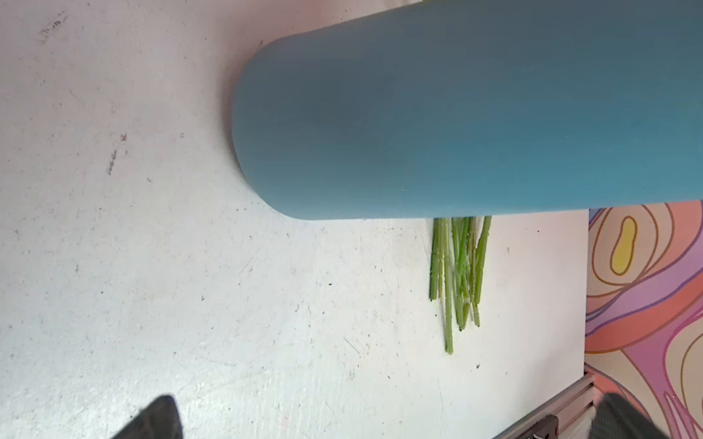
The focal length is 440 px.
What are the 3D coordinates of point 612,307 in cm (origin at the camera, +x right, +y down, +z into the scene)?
(44.3, 13.8, 72.9)

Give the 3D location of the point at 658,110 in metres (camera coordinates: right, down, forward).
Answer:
(0.082, -0.027, 0.109)

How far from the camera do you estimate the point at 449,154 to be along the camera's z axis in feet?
0.501

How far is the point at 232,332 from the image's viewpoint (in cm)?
24.4

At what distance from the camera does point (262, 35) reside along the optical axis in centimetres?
24.3

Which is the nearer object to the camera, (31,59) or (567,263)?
(31,59)

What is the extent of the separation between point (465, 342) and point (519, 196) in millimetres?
301

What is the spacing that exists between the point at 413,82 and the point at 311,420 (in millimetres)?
215

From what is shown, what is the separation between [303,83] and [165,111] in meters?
0.069

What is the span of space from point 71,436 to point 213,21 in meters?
0.183

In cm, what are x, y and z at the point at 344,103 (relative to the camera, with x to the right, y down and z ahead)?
(-0.2, -4.5, 17.5)

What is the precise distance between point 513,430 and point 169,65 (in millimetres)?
498

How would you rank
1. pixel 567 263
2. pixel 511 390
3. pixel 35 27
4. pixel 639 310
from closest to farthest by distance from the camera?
pixel 35 27
pixel 511 390
pixel 567 263
pixel 639 310

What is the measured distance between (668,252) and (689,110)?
2.341 ft

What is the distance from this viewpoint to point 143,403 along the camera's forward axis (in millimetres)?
214

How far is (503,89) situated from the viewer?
13.2 centimetres

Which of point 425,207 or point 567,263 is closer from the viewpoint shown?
point 425,207

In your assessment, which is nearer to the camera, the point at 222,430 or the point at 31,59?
the point at 31,59

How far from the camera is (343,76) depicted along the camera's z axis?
175mm

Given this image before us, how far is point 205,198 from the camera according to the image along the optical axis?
226 millimetres

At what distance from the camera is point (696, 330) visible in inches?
25.50

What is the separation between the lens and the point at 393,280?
34.0 cm

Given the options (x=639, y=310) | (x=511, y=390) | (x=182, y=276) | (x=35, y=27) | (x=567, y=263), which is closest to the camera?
(x=35, y=27)
